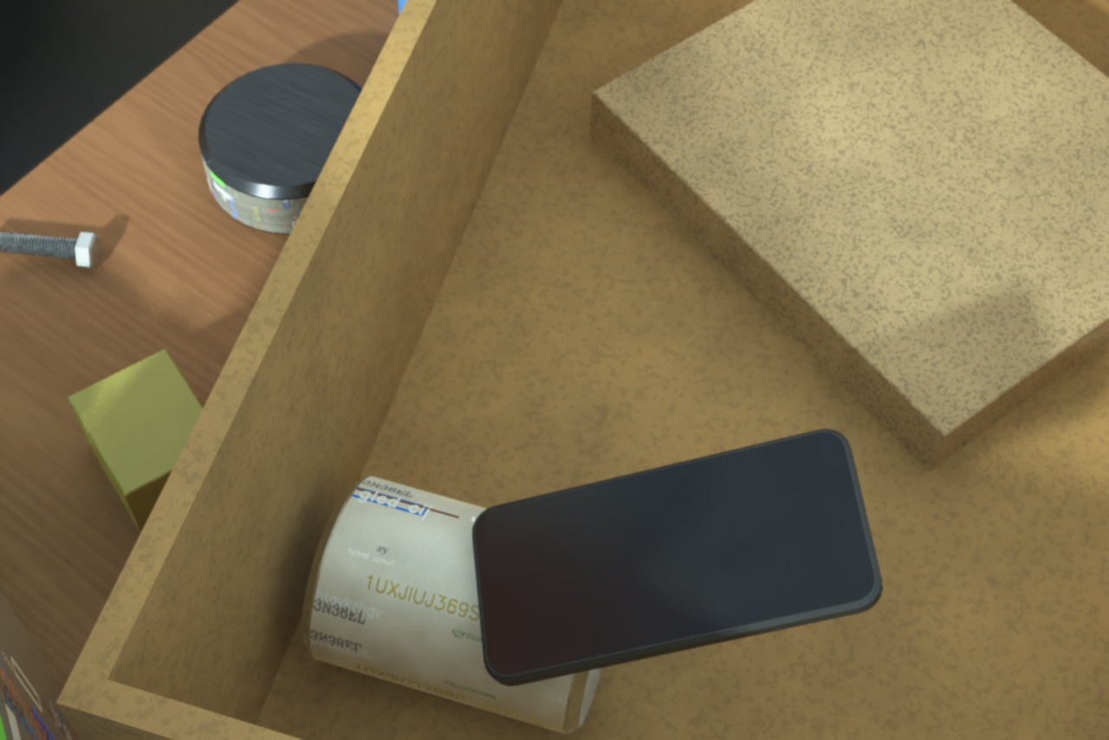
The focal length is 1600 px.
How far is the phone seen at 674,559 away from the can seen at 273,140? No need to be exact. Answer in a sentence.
It comes to 312 mm.
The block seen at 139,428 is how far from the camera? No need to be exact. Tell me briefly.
Looks like 660 mm.
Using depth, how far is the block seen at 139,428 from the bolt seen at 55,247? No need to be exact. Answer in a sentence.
That's roughly 133 mm.
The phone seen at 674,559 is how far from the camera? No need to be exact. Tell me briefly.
Around 560 mm.
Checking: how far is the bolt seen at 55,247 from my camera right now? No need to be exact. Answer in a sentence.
Its depth is about 745 mm.
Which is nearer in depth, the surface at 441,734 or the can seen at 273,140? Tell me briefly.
Should be the surface at 441,734.
